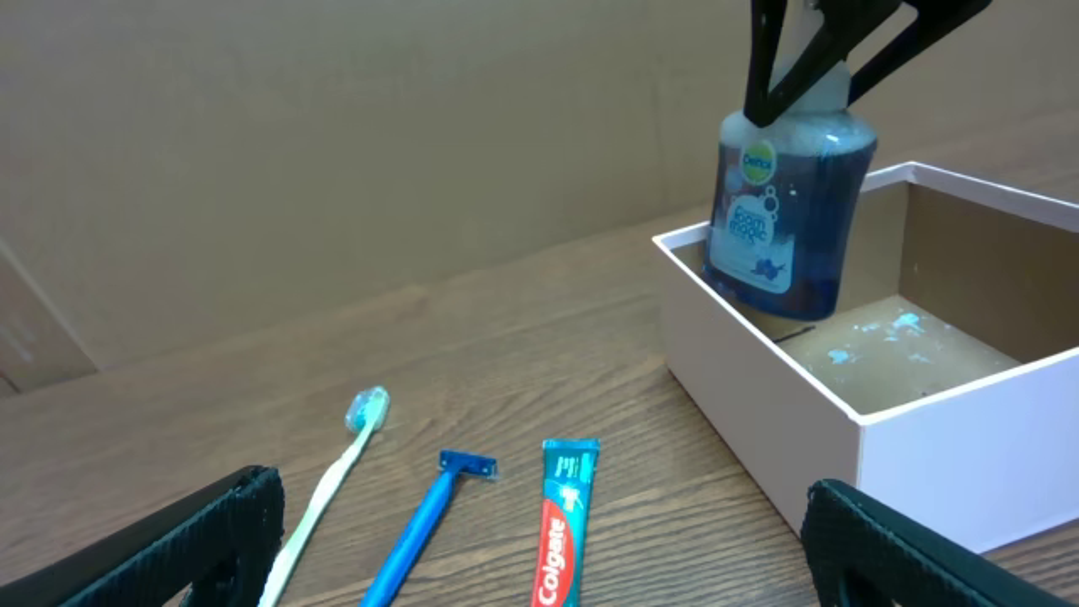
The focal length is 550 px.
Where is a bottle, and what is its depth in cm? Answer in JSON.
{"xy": [793, 162], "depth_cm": 25.6}
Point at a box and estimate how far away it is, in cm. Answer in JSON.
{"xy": [818, 410], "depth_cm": 20.8}
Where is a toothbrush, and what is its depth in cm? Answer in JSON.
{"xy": [365, 415], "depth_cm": 40.9}
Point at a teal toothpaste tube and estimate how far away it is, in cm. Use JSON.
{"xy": [570, 456], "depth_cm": 33.1}
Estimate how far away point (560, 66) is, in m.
0.535
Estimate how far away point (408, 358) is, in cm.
48.8
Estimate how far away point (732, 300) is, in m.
0.312
